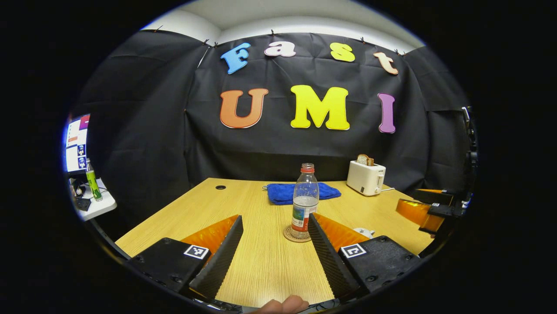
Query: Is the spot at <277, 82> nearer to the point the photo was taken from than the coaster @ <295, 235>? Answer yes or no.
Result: no
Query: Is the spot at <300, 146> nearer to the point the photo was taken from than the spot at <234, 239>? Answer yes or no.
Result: no
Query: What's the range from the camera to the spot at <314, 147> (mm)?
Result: 735
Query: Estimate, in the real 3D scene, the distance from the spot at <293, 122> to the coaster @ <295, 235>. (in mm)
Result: 623
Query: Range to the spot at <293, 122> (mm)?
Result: 733
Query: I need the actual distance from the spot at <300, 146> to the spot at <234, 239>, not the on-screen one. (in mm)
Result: 674
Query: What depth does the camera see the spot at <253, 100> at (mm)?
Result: 725
